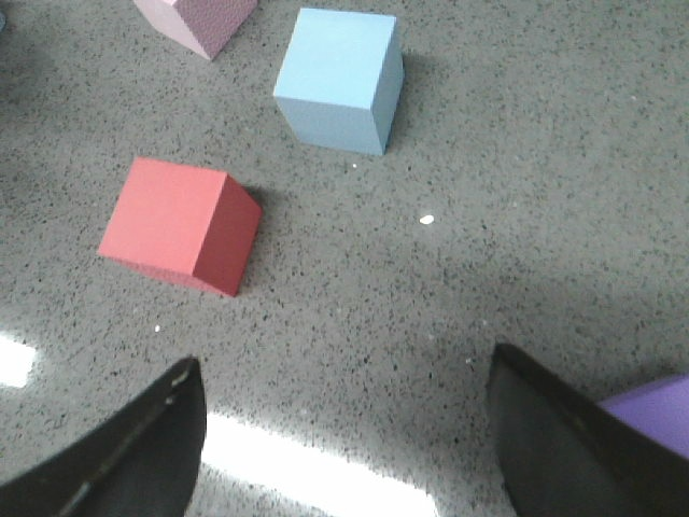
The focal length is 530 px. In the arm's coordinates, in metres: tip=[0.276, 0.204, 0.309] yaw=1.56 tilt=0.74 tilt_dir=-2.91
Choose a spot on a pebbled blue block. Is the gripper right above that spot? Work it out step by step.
Pebbled blue block: at (341, 79)
Where the gripper would land: (431, 423)
Gap right in the picture ~ -0.029 m
Gap up in the picture ~ 0.181 m
Picture right, in the arm's axes = (cos(yaw), sin(yaw)) = (cos(1.56), sin(1.56)) = (0.011, 1.000)
Picture up, in the arm's axes = (-sin(yaw), cos(yaw)) = (-1.000, 0.011)
Move = gap right * picture right + gap up * picture up = -0.029 * (0.011, 1.000) + 0.181 * (-1.000, 0.011) = (-0.181, -0.027) m
Goal = tip + move = (0.276, 0.204) + (-0.181, -0.027) = (0.095, 0.177) m
Distance to move = sqrt((-0.181)**2 + (-0.027)**2) = 0.183 m
Lined up (within 0.02 m)? 0.183 >= 0.02, so no
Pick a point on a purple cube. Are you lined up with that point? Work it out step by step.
Purple cube: at (651, 414)
Where the gripper would land: (431, 423)
Gap right in the picture ~ 0.095 m
Gap up in the picture ~ -0.001 m
Picture right, in the arm's axes = (cos(yaw), sin(yaw)) = (cos(1.56), sin(1.56)) = (0.011, 1.000)
Picture up, in the arm's axes = (-sin(yaw), cos(yaw)) = (-1.000, 0.011)
Move = gap right * picture right + gap up * picture up = 0.095 * (0.011, 1.000) + (-0.001) * (-1.000, 0.011) = (0.002, 0.095) m
Goal = tip + move = (0.276, 0.204) + (0.002, 0.095) = (0.278, 0.299) m
Distance to move = sqrt(0.002**2 + 0.095**2) = 0.095 m
Lined up (within 0.02 m)? 0.095 >= 0.02, so no
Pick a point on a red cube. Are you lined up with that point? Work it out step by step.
Red cube: at (181, 225)
Where the gripper would land: (431, 423)
Gap right in the picture ~ -0.122 m
Gap up in the picture ~ 0.104 m
Picture right, in the arm's axes = (cos(yaw), sin(yaw)) = (cos(1.56), sin(1.56)) = (0.011, 1.000)
Picture up, in the arm's axes = (-sin(yaw), cos(yaw)) = (-1.000, 0.011)
Move = gap right * picture right + gap up * picture up = -0.122 * (0.011, 1.000) + 0.104 * (-1.000, 0.011) = (-0.105, -0.121) m
Goal = tip + move = (0.276, 0.204) + (-0.105, -0.121) = (0.171, 0.083) m
Distance to move = sqrt((-0.105)**2 + (-0.121)**2) = 0.160 m
Lined up (within 0.02 m)? 0.160 >= 0.02, so no
